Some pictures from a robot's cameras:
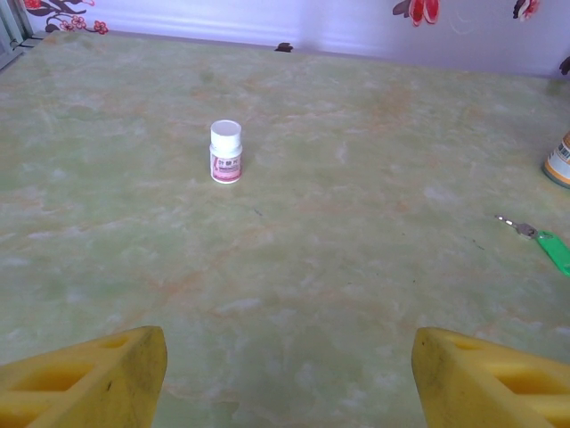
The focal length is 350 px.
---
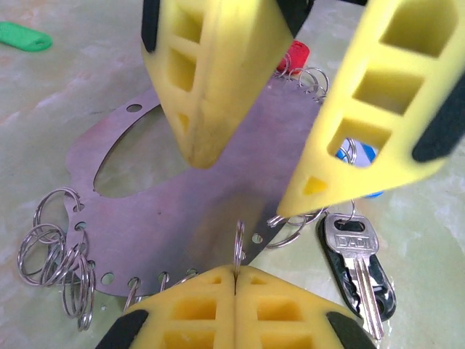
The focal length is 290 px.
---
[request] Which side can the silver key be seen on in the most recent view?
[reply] right
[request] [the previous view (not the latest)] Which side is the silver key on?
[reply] right
